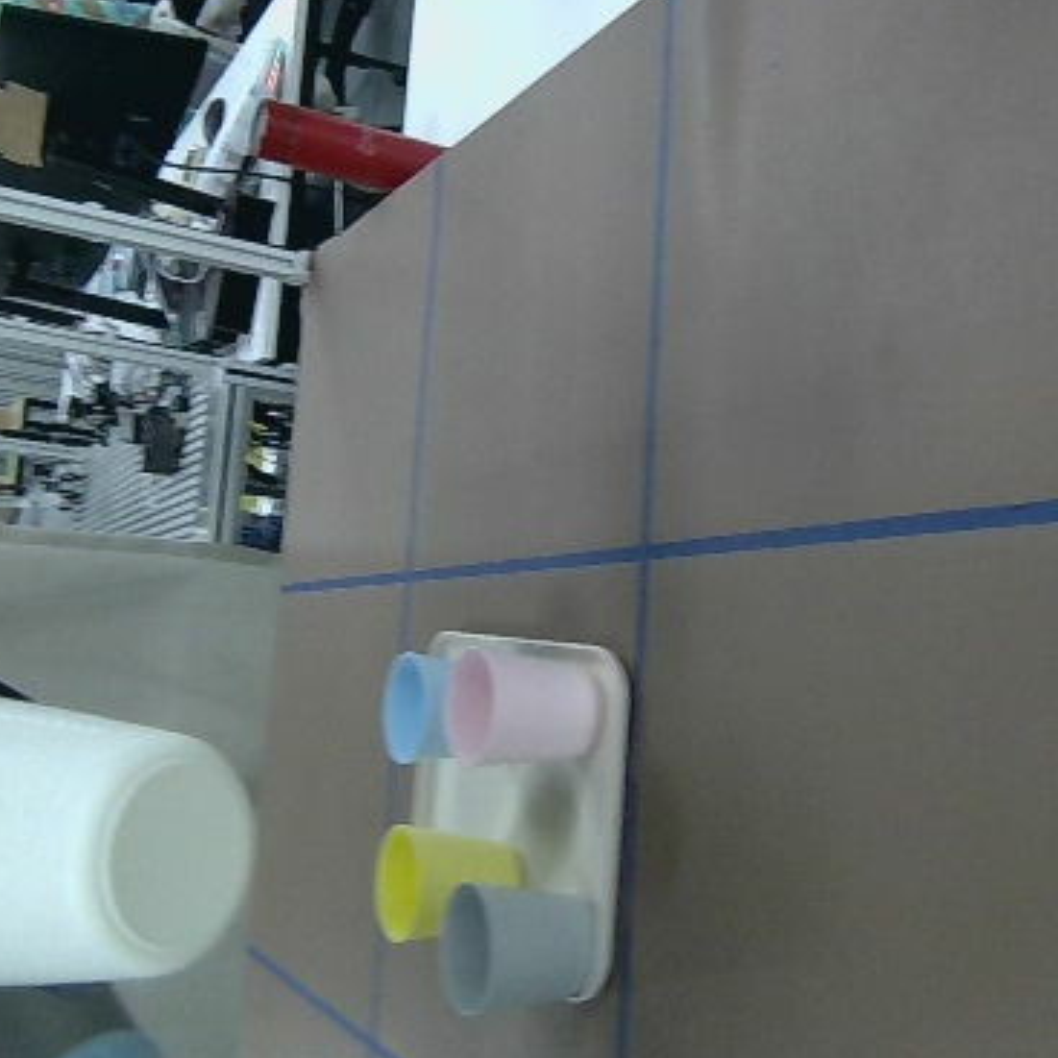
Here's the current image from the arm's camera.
Input: Along the camera's depth axis, is the white plastic cup near (30, 843) closer or farther than the pink cup near (517, 710)?
Output: closer
Input: Which side is the pink cup near (517, 710) on compared to the white plastic cup near (30, 843) in the image, right or left?
Output: right
Input: If the fingers spread to 9 cm, is the pink cup near (517, 710) too wide for them? Return a boolean.
Output: false
